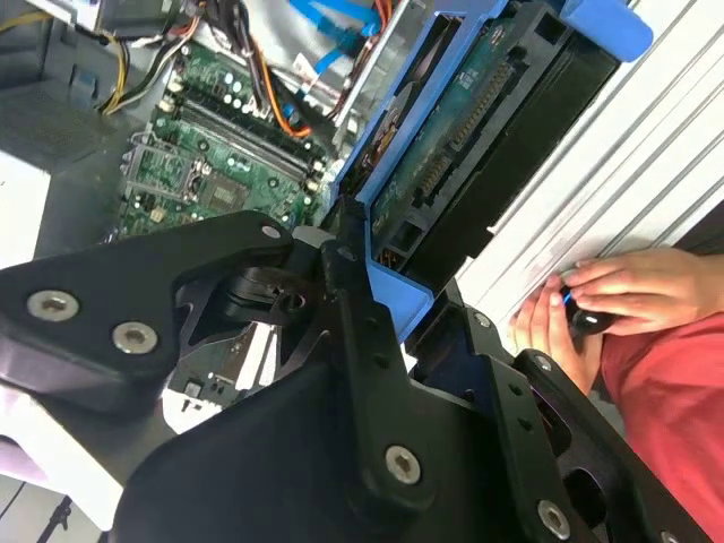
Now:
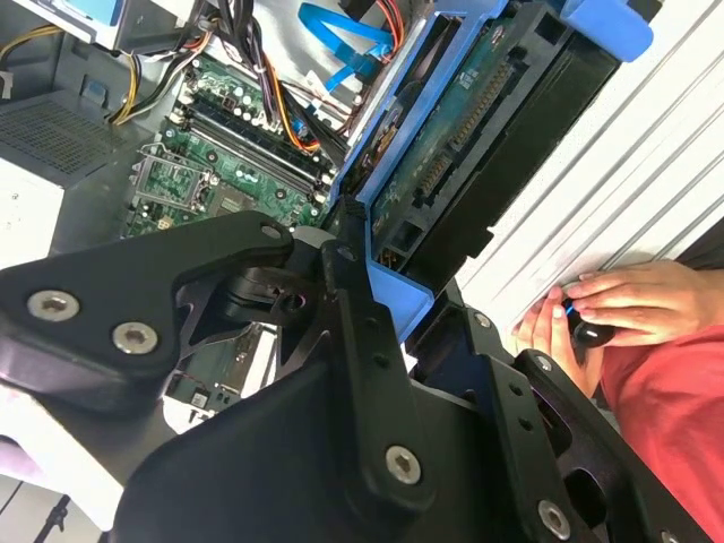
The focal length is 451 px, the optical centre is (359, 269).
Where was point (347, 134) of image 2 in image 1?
[336, 118]
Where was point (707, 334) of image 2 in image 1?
[711, 324]
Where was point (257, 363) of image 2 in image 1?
[252, 354]
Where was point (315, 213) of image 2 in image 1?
[308, 201]
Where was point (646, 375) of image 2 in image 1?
[649, 366]
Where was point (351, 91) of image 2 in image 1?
[340, 74]
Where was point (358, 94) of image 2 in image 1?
[346, 77]
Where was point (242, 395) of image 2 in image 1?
[237, 386]
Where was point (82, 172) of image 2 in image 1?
[69, 159]
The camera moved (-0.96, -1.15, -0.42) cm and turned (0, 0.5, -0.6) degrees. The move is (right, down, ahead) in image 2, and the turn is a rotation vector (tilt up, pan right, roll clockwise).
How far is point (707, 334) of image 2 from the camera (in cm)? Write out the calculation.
In image 1: (711, 324)
Lens distortion: small
Without the rotation = (711, 324) rotated by (0, -0.5, 0.6) degrees = (704, 327)
Parallax in y = 327 - 334 = -7 px, too small to triangulate
Depth ≈ 61.3 cm
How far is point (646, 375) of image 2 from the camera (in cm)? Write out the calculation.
In image 1: (649, 366)
Lens distortion: small
Without the rotation = (649, 366) rotated by (0, -0.5, 0.6) degrees = (642, 368)
Parallax in y = 368 - 375 = -7 px, too small to triangulate
Depth ≈ 69.6 cm
